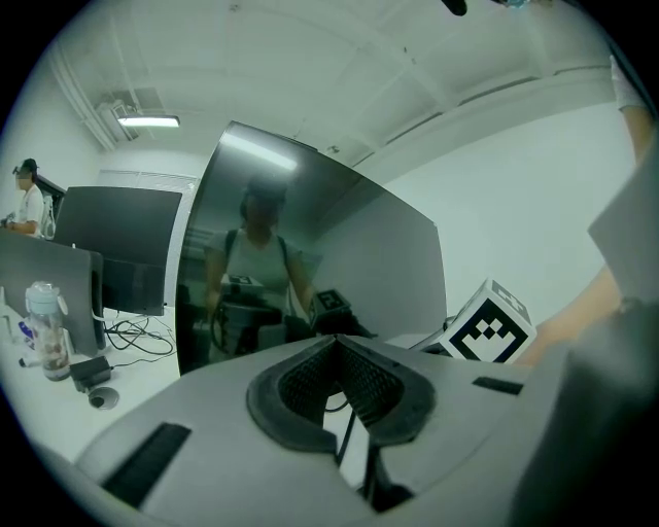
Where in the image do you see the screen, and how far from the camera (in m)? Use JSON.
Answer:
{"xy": [309, 267], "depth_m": 0.188}

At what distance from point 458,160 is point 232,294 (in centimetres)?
224.0

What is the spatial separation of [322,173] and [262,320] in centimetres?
21.8

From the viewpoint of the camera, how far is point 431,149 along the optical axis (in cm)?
177.7

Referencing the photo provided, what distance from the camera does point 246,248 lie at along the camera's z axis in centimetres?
14.9

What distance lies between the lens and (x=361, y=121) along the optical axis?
2.168 meters

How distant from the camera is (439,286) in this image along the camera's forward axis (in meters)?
0.410

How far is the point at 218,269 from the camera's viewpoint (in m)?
0.131

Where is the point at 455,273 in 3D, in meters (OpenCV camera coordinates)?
(1.232, 0.134, 1.310)

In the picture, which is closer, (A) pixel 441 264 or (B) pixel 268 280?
(B) pixel 268 280

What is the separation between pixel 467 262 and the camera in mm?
1213

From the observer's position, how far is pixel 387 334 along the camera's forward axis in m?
0.256

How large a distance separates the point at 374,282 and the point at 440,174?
2.041 metres

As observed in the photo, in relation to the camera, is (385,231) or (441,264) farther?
(441,264)

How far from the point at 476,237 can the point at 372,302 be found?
162.1 centimetres

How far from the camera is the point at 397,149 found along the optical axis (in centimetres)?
234.3

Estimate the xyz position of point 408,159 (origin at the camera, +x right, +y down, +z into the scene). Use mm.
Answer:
(1257, -1672, 2151)

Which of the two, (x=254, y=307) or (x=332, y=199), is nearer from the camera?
(x=254, y=307)
